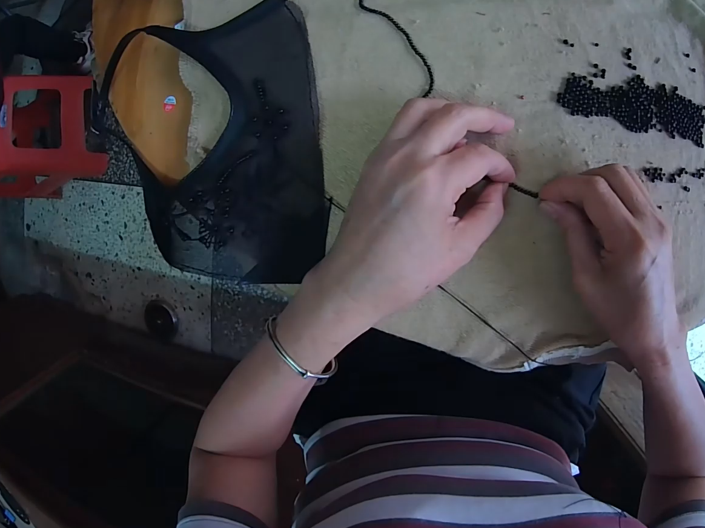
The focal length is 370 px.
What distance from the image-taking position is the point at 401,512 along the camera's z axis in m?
0.18

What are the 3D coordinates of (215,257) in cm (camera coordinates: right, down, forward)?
(-8.9, -0.4, 22.9)

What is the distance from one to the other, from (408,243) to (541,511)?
0.18m

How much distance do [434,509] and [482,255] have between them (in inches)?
6.50

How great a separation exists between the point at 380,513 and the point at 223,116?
26.7 cm

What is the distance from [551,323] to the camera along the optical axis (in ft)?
0.75

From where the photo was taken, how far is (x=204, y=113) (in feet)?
0.75

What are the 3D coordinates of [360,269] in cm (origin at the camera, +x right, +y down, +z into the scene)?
(0.4, 0.3, 19.2)

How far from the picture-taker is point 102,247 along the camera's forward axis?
3.664ft

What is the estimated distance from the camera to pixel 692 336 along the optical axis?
2.869ft

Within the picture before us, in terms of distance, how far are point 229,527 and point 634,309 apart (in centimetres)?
29.0

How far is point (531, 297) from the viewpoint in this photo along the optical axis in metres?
0.23

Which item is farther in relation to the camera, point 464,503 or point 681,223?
point 681,223

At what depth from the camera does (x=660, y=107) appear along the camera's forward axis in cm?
18.4

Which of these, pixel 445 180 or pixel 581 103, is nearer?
pixel 445 180

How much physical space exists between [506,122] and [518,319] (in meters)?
0.13

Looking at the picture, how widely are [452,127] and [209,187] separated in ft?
0.50

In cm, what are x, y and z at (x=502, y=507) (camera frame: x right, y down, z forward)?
(8.5, 14.8, 17.6)

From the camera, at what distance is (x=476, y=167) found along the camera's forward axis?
0.18 meters

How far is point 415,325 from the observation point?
249mm
